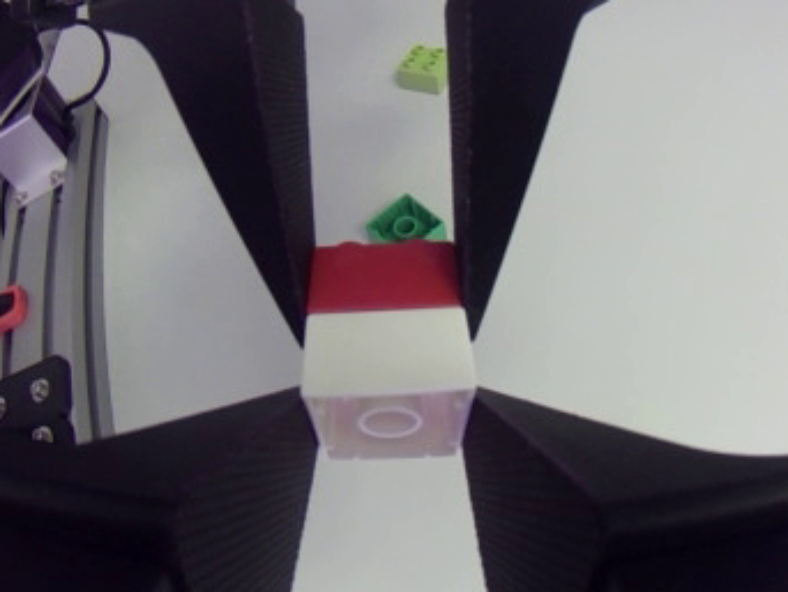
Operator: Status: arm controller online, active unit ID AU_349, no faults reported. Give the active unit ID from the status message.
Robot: AU_349
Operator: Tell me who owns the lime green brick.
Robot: I can't tell from the photo who owns the lime green brick.
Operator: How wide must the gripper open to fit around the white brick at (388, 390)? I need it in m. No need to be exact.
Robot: Maybe 0.03 m.
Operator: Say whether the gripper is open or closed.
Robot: The gripper is closed on a red brick and a white brick.
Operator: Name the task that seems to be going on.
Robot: Picking up or stacking toy bricks
